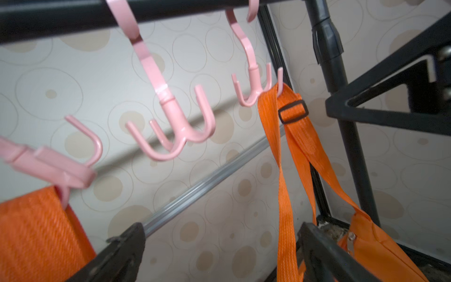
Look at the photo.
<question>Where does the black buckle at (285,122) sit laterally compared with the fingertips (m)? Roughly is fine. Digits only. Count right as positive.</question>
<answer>0.08</answer>
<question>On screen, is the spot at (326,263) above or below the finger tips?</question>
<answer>below</answer>
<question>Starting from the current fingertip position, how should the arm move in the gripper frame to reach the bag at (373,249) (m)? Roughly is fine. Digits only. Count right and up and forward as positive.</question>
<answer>0.23, -0.15, 0.08</answer>
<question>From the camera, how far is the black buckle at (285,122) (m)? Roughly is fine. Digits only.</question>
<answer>0.20</answer>
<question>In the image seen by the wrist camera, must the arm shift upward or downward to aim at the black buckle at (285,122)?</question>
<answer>up</answer>
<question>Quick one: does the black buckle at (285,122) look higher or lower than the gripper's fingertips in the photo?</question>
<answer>higher</answer>
